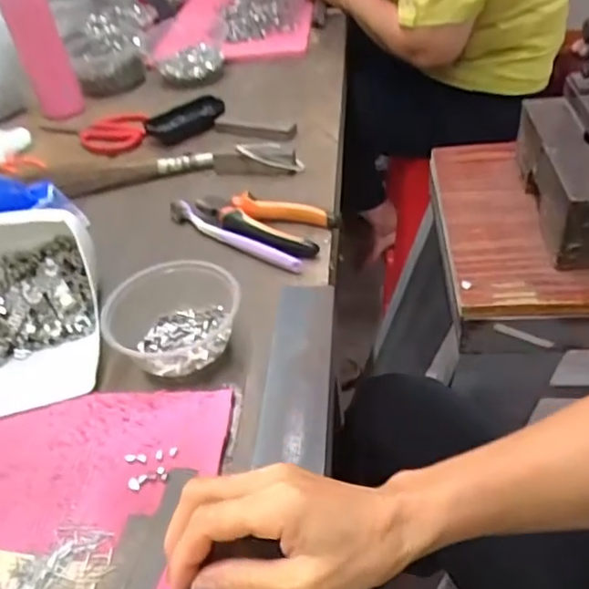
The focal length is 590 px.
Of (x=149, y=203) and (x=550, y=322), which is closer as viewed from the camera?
(x=550, y=322)

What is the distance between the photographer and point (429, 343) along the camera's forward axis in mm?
940

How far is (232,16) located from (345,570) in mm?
974

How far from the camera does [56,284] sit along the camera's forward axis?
514mm

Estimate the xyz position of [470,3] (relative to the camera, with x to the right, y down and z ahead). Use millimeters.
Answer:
(272, -452, 918)

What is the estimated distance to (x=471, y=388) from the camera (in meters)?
0.613

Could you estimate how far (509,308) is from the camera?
543mm

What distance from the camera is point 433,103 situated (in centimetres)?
112.7

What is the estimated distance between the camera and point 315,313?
0.496 metres

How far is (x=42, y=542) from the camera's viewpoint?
367 mm

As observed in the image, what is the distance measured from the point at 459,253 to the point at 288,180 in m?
0.216

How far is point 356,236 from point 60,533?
1.142 m

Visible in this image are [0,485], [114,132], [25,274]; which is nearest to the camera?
[0,485]

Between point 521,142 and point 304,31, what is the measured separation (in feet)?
1.625

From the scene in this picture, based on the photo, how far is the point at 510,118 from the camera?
1.172m

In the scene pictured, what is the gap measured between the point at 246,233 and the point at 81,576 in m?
0.329

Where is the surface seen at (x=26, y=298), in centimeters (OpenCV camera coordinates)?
(-23.1, 0.4, 51.0)

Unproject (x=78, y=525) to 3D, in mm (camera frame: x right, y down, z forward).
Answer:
(-136, 146, 373)

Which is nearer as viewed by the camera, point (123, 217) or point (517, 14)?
point (123, 217)

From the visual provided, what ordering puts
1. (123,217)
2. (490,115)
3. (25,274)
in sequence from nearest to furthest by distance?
1. (25,274)
2. (123,217)
3. (490,115)

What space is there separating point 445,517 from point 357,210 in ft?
3.722

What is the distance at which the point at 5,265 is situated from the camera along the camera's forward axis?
1.749ft
